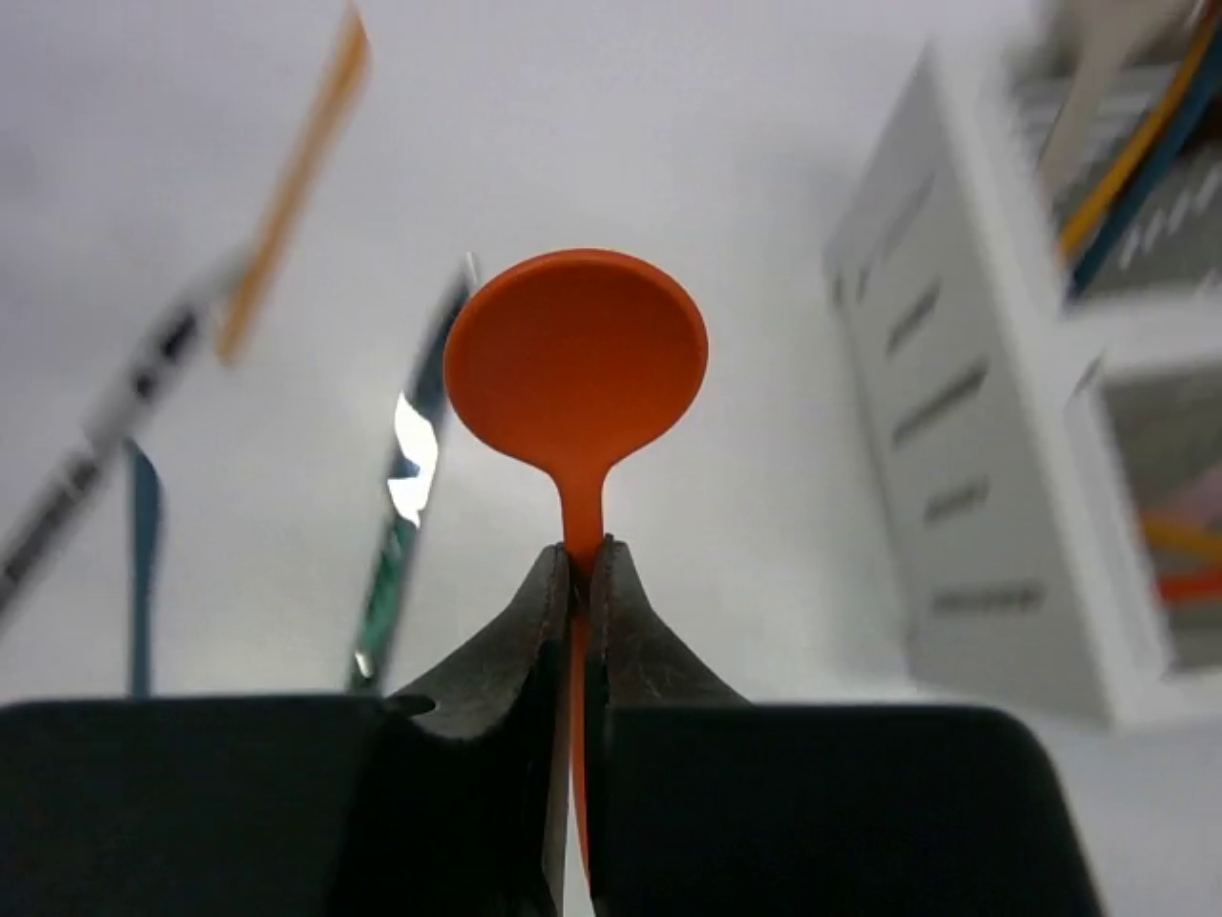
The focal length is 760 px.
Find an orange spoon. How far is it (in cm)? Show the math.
Location: (579, 352)
Opposite edges: (452, 331), (646, 443)
Span in the image = √((646 − 452)² + (443 − 331)²) = 224 px
True span ≈ 3.6 cm
Depth = focal length × true span / span in the image = 760 × 3.6 / 224 = 12.2 cm
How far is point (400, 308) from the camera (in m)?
0.362
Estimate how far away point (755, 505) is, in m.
0.329
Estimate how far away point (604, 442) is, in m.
0.125
